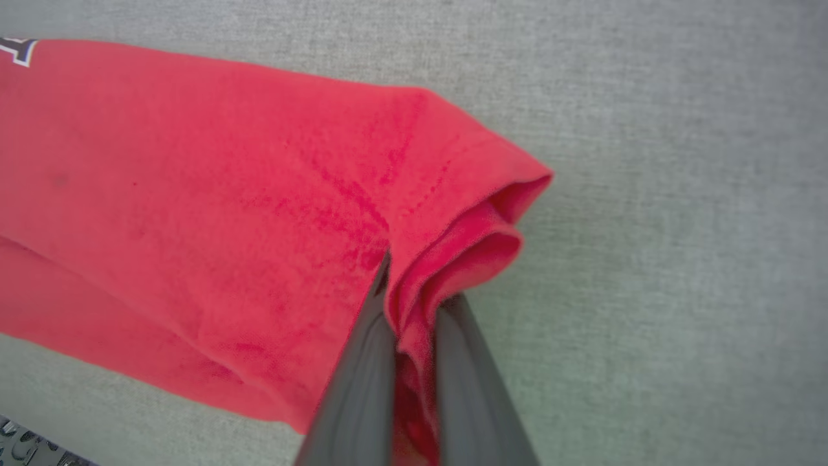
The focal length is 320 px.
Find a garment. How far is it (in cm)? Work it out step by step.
Position in the image: (217, 183)
Endpoints: (217, 407), (283, 71)
Span in pixels = √((283 − 217)² + (407 − 71)²) = 342 px
Actual span ≈ 13.8 cm
Distance = focal length × actual span / span in pixels = 320 × 13.8 / 342 = 12.9 cm
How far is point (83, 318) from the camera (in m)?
0.144
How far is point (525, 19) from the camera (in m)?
0.108
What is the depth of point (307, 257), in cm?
11.9
